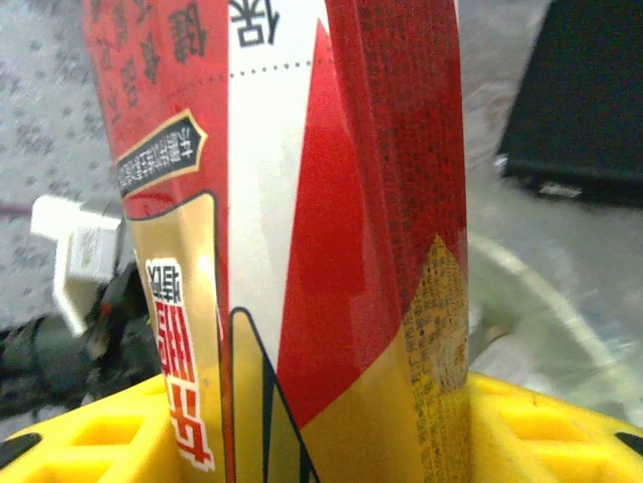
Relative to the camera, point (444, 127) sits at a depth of 3 in.
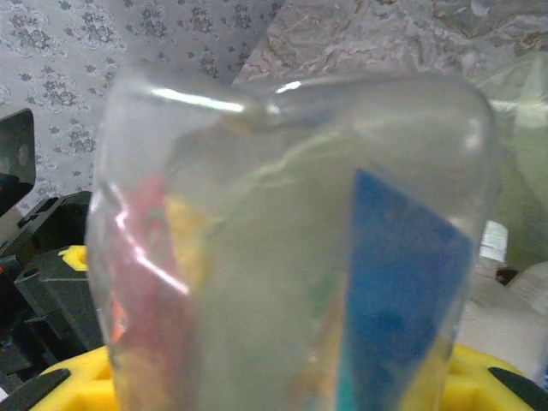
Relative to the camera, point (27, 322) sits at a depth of 6 in.
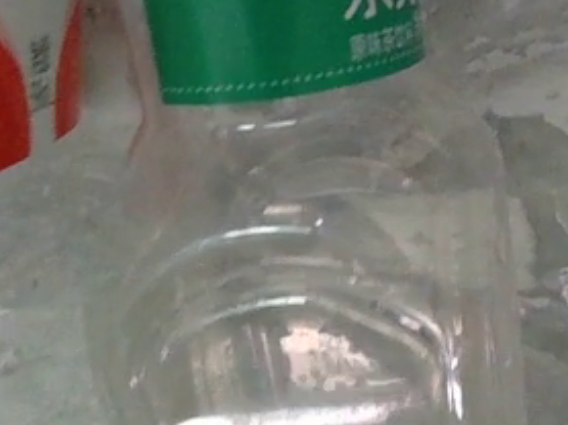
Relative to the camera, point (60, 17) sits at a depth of 5 in.
